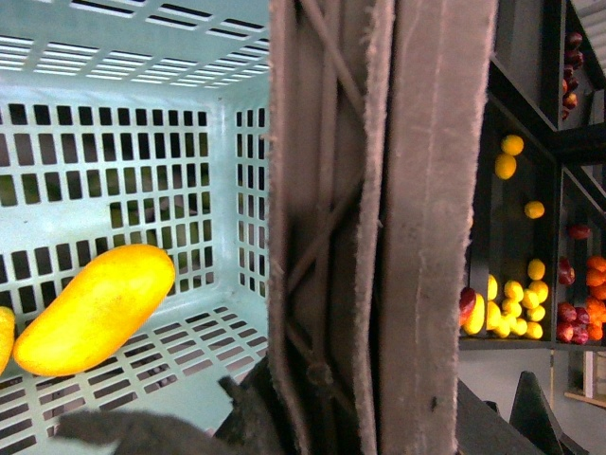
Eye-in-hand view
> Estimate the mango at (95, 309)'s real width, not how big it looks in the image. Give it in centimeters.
About 5.7 centimeters across.
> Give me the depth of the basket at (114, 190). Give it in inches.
The depth is 11.8 inches.
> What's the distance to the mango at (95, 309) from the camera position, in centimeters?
25.7 centimeters from the camera.
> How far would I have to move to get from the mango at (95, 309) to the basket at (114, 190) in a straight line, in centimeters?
About 9.6 centimeters apart.
